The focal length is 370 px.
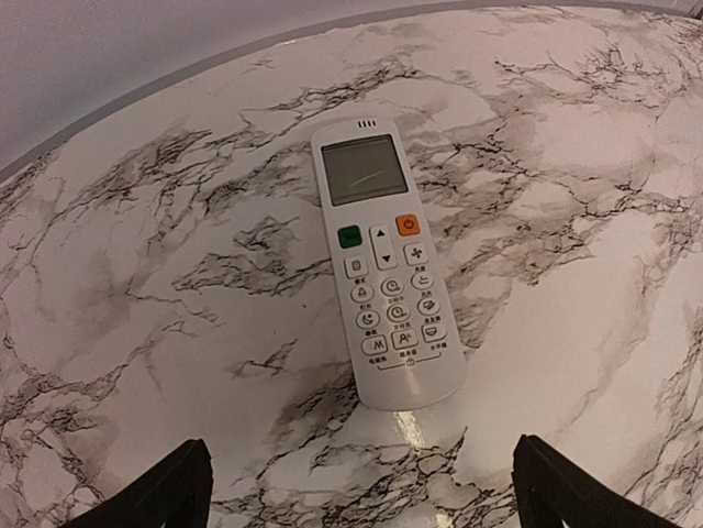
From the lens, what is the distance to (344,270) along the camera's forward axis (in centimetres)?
16.0

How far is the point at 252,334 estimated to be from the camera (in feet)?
0.566

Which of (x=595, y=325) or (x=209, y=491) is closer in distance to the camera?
(x=209, y=491)

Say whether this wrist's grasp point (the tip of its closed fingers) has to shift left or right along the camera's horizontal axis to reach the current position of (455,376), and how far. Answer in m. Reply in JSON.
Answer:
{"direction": "right", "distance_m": 0.039}

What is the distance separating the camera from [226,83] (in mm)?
226

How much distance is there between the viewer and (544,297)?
0.572 ft

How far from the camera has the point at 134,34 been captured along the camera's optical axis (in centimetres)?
20.7

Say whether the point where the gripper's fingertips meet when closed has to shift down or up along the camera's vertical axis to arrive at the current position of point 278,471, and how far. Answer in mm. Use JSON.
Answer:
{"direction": "down", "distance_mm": 39}

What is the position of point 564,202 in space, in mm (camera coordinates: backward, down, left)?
(-191, -40, -119)

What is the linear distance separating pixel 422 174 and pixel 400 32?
5.17 inches

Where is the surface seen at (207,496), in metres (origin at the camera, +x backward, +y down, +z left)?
(-0.087, 0.065, 0.044)

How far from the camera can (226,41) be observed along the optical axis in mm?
244

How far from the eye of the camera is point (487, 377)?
16.3 centimetres

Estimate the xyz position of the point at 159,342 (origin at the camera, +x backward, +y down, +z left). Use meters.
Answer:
(-0.172, 0.037, 0.103)

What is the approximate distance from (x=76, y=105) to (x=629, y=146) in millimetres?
436

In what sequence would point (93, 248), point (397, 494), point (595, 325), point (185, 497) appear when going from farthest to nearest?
point (93, 248), point (595, 325), point (397, 494), point (185, 497)

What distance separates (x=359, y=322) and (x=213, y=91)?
0.191 metres

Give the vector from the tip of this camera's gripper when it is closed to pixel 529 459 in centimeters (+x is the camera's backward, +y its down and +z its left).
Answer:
(1.1, -0.4, -4.4)

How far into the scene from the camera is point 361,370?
0.147 m

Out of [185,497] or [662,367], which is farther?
[662,367]

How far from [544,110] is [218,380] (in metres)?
0.255

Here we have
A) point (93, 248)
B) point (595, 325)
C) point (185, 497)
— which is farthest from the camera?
point (93, 248)

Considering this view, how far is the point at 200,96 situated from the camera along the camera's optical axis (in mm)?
223

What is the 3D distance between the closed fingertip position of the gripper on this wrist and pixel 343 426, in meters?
0.068

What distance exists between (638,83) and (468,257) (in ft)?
0.801

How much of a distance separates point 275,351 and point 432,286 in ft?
0.258

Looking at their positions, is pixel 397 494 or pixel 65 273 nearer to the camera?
pixel 397 494
